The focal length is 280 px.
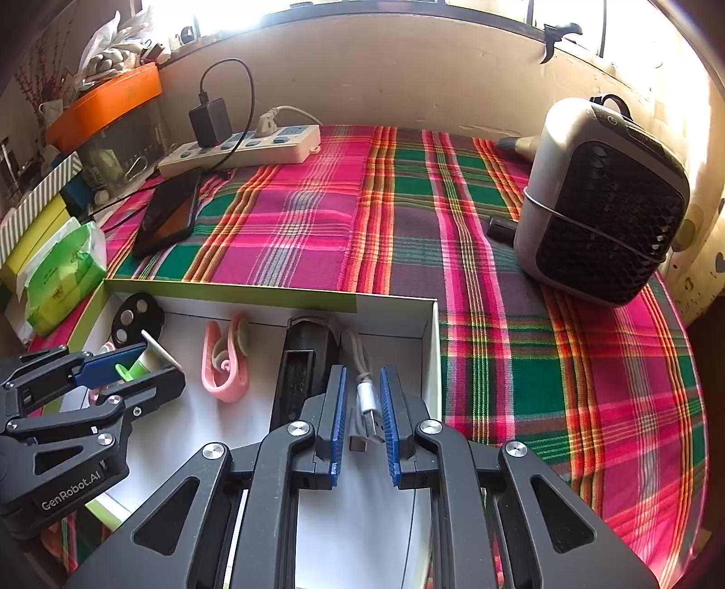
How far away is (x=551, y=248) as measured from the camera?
0.142 meters

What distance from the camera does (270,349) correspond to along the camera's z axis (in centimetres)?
15.0

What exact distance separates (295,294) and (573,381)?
0.170m

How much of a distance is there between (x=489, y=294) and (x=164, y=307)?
22.2 cm

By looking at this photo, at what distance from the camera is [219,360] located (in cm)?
13.3

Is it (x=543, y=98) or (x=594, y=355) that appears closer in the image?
(x=594, y=355)

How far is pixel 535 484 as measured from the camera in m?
0.052

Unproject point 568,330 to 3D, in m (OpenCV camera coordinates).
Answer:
(0.140, 0.017, 0.149)

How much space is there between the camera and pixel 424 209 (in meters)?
0.225

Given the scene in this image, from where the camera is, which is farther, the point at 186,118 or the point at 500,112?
the point at 186,118

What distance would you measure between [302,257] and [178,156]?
0.319 m

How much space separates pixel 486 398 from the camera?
0.131m

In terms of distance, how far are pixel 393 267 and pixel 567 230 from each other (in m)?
0.118

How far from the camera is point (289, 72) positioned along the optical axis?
324mm

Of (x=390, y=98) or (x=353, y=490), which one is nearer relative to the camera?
(x=353, y=490)

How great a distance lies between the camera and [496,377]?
13.7 cm

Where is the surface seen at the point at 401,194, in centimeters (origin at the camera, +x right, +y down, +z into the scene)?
(3.7, -10.1, 24.1)

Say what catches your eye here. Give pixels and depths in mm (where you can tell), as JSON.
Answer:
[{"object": "black block", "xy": [302, 363], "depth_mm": 123}, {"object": "bright checked cloth", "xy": [317, 218], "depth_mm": 219}, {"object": "white USB cable", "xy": [365, 394]}, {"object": "power strip", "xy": [240, 152], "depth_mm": 285}]
